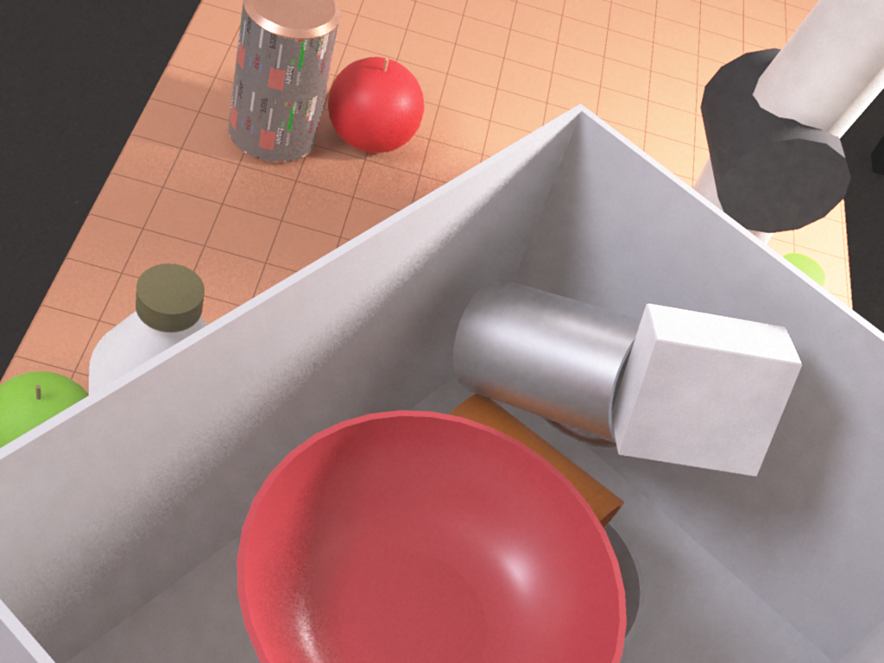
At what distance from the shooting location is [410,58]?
3.345ft

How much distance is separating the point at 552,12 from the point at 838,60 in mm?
420

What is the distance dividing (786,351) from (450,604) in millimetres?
201

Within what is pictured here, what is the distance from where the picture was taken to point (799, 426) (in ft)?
2.19

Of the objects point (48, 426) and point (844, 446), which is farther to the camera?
point (844, 446)

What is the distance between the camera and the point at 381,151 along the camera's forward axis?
0.92 metres

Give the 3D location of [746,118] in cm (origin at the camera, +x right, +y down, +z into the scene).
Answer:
(19.3, -13.5, 77.9)

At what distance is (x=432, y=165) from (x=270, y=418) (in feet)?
1.21

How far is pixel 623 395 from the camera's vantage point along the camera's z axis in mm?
622

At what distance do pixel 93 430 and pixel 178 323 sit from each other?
0.07 meters

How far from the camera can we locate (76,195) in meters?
2.02

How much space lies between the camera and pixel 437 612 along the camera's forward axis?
55.3 cm

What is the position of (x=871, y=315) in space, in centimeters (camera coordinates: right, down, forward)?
(79.0, -2.9, 226.4)

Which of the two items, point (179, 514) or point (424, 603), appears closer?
point (424, 603)

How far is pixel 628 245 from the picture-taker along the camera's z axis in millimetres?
690

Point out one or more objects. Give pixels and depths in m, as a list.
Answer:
- mug (546, 356): 0.635 m

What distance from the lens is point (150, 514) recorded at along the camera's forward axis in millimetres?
591

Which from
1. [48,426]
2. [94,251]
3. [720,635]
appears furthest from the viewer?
[94,251]
